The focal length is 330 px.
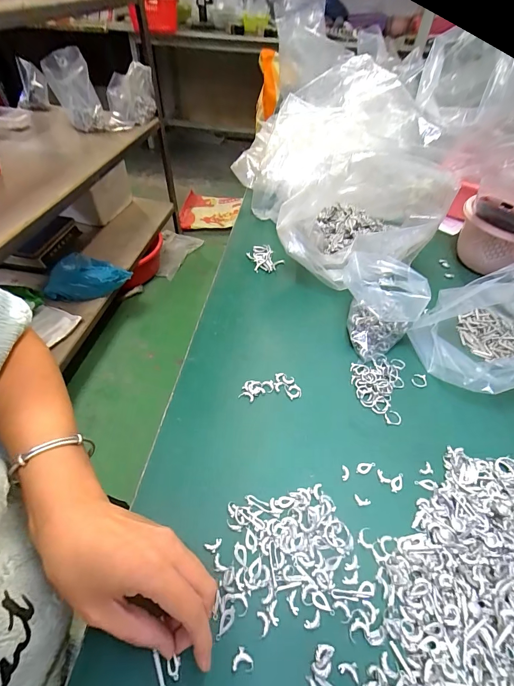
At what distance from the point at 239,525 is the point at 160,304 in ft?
4.368

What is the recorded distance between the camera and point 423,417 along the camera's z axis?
0.359 m

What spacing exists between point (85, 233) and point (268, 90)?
0.997m

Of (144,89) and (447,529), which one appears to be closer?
(447,529)

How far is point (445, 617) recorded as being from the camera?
239 millimetres

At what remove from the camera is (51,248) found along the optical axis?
4.190 feet

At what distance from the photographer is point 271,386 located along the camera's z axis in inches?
14.68

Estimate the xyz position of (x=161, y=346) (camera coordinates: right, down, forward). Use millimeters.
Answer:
(-405, 14, 1373)

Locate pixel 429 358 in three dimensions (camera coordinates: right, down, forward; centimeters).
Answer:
(21.5, 1.9, 41.1)

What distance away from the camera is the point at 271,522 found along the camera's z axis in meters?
0.279

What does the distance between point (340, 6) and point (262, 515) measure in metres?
2.082

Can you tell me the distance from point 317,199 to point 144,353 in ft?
3.606

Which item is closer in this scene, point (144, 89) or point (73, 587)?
point (73, 587)

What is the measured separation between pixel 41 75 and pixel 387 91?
5.383 ft

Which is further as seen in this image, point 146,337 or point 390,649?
point 146,337

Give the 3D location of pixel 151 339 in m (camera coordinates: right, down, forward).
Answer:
(-0.449, -0.015, 1.385)

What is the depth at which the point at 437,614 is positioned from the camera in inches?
9.47

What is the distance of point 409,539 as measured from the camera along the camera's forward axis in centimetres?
27.7

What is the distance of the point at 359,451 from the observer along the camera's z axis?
0.327 meters

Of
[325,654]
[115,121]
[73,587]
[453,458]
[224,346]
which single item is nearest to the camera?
[73,587]

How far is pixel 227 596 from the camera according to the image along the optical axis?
0.243m

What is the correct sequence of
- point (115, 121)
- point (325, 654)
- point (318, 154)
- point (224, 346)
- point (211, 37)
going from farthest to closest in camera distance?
point (211, 37), point (115, 121), point (318, 154), point (224, 346), point (325, 654)

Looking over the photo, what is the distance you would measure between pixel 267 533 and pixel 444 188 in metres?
0.426
